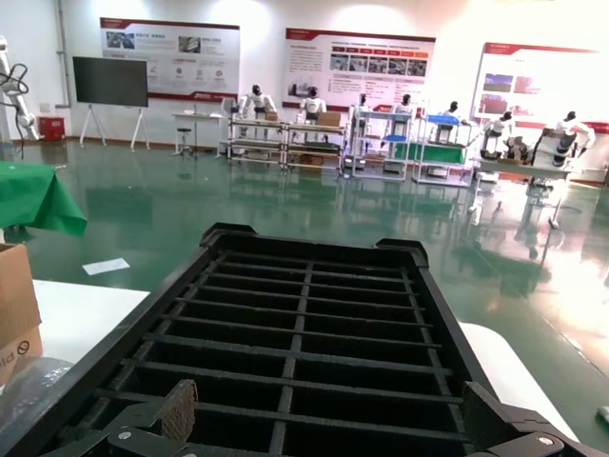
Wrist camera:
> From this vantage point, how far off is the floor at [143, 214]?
362 cm
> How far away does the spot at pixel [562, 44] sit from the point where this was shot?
587 cm
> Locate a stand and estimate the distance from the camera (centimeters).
[110, 83], 634 cm
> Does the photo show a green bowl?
No
